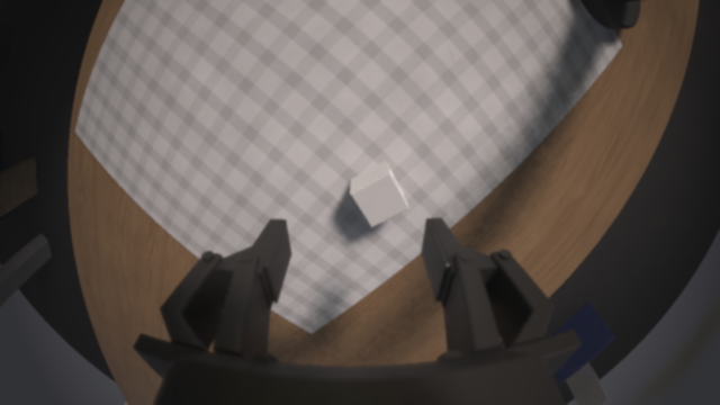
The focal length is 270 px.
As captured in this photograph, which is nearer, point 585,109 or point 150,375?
point 585,109

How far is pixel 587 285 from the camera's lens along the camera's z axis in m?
1.104

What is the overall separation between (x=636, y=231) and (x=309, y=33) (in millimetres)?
1885

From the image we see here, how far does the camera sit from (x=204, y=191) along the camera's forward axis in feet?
0.607

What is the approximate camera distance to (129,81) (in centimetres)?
14.3

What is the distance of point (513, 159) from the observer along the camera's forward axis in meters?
0.177

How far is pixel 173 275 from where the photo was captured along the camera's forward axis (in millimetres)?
225

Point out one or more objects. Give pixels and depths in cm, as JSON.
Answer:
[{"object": "block", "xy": [378, 195], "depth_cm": 15.9}]

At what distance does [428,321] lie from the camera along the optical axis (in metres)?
0.249

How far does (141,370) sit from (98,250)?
35.8 centimetres

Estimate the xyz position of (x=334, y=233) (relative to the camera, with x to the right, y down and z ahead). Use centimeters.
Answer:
(-1.9, 2.3, 20.1)

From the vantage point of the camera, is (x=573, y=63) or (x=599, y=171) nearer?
(x=573, y=63)

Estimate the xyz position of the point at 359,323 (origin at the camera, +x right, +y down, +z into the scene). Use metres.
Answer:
(-0.001, 0.121, 0.248)

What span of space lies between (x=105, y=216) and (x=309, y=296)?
246 millimetres

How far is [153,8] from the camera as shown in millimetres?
121

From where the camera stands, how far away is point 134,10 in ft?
0.387

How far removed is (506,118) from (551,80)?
0.175ft

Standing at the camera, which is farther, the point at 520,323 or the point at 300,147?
the point at 300,147
